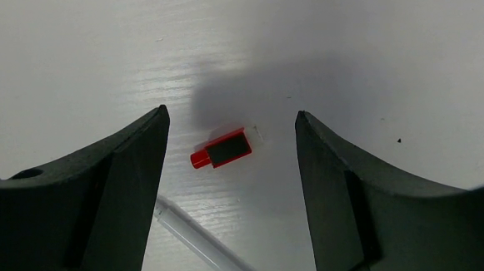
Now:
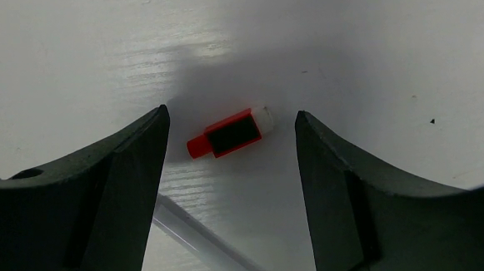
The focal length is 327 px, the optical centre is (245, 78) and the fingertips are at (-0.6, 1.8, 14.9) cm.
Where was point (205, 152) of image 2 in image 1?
[205, 163]
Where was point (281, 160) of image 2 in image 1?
[271, 170]
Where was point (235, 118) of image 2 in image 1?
[230, 135]
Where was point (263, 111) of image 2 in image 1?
[253, 130]
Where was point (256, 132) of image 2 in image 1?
[247, 147]
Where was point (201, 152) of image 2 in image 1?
[202, 163]
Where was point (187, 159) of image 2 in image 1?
[190, 169]
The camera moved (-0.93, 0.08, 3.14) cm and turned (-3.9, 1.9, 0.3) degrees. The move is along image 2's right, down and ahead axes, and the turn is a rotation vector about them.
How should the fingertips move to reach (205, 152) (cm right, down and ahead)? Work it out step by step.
In image 1: (205, 163)
Lens distortion: small
With the camera's turn undone = (205, 163) rotated by (3.9, -1.9, -0.3) degrees = (195, 140)
Parallax in y = 140 − 152 = -12 px
Pixels from centre = 140 − 78 = 62 px
Depth = (focal length × move down − pixels from centre × move ahead) ÷ parallax = (327 × 0.08 − 62 × 3.14) ÷ (-12) = (26.16 − 194.68) ÷ (-12) = -168.52 ÷ (-12) = 14.0 cm
Right of the camera = (x − centre x) × depth ÷ focal length = (205 − 245) × 14.0 ÷ 327 = -1.7 cm
Down from the camera = (y − centre y) × depth ÷ focal length = (152 − 78) × 14.0 ÷ 327 = 3.2 cm
Offset = (right, down, depth) − fingertips = (-1.7, 3.2, 14.0) − (-0.6, 1.8, 14.9) = (-1.1, 1.4, -0.9) cm
Between the fingers? yes
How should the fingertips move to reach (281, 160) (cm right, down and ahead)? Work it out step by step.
In image 1: (271, 170)
Lens distortion: small
With the camera's turn undone = (271, 170) rotated by (3.9, -1.9, -0.3) degrees = (260, 146)
Parallax in x = 260 − 281 = -21 px
Pixels from centre = 260 − 245 = 15 px
Depth = (focal length × move right − pixels from centre × move ahead) ÷ parallax = (327 × (-0.93) − 15 × 3.14) ÷ (-21) = (-304.11 − 47.1) ÷ (-21) = -351.21 ÷ (-21) = 16.7 cm
Right of the camera = (x − centre x) × depth ÷ focal length = (281 − 245) × 16.7 ÷ 327 = 1.8 cm
Down from the camera = (y − centre y) × depth ÷ focal length = (160 − 78) × 16.7 ÷ 327 = 4.2 cm
Offset = (right, down, depth) − fingertips = (1.8, 4.2, 16.7) − (-0.6, 1.8, 14.9) = (2.4, 2.4, 1.8) cm
Between the fingers? no
